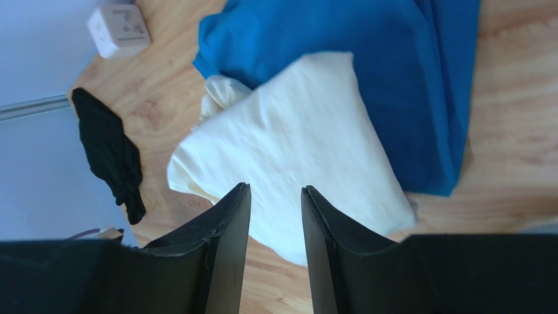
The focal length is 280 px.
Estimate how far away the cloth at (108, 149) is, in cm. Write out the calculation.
Actual span ≈ 34.0 cm
Edge pixels: (74, 89), (145, 213)
Span in the image = √((145 − 74)² + (213 − 89)²) = 143 px
Distance from the camera = focal length × actual span / span in the image = 280 × 34.0 / 143 = 66.6 cm
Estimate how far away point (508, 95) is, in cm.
18.1
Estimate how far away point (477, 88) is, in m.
0.190
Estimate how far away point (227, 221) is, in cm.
9.4
